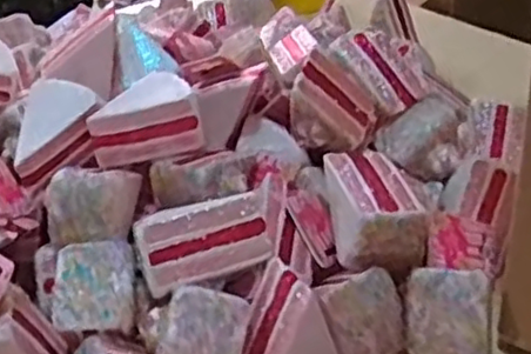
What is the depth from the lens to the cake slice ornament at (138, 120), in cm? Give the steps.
Opposite edges: (87, 128), (199, 104)
Real size parallel to the image plane ≈ 9.5 cm
Size in pixels = √((199 − 87)² + (128 − 104)²) = 115 px
Focal length ≈ 740 px
Distance from the camera = focal length × real size ÷ size in pixels = 740 × 9.5 ÷ 115 = 61.1 cm
